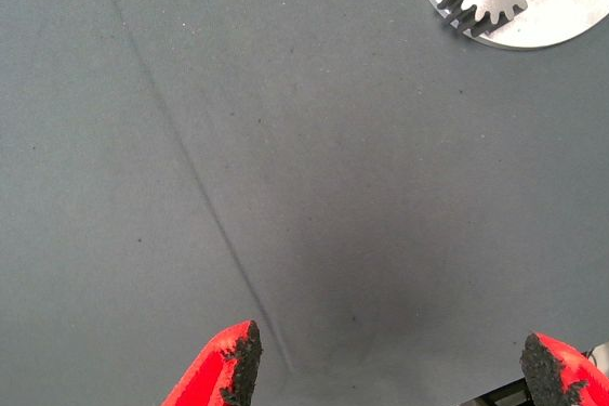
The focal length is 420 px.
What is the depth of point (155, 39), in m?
0.211
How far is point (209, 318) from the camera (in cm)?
24.8
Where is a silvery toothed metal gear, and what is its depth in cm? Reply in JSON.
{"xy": [481, 4], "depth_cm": 21.8}
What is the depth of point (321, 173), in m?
0.237
